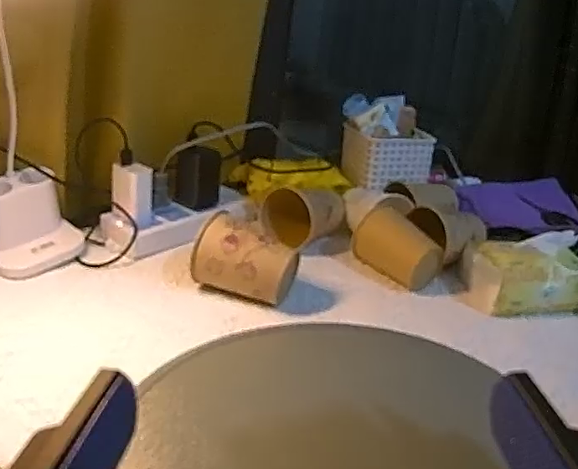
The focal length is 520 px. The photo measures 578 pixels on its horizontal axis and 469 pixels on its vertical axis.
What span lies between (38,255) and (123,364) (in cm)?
18.6

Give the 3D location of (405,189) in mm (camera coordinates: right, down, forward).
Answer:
(141, -55, 608)

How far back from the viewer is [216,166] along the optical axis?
58.9cm

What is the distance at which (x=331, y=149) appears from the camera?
807mm

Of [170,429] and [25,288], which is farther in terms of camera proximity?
[25,288]

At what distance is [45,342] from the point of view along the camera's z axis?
371 millimetres

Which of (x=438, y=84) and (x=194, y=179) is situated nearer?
(x=194, y=179)

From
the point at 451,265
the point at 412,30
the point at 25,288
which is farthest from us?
the point at 412,30

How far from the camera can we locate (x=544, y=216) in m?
0.656

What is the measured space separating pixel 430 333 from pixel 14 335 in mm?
361

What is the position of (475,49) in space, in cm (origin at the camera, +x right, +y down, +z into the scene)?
(40.7, -41.0, 102.5)

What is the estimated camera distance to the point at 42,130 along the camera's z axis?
490 millimetres

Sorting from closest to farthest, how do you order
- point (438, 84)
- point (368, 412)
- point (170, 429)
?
point (170, 429)
point (368, 412)
point (438, 84)

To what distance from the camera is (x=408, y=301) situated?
495 millimetres

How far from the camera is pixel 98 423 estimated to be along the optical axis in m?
0.096

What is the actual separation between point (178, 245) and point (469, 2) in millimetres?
804

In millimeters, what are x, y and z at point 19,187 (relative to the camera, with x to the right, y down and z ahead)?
(-279, -50, 477)

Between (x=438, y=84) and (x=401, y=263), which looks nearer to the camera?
(x=401, y=263)

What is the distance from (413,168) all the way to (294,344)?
0.342m

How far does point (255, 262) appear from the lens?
44.6 cm

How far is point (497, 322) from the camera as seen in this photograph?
0.463 m

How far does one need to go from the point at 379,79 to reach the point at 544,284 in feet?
1.687

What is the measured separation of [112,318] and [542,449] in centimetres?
38.9
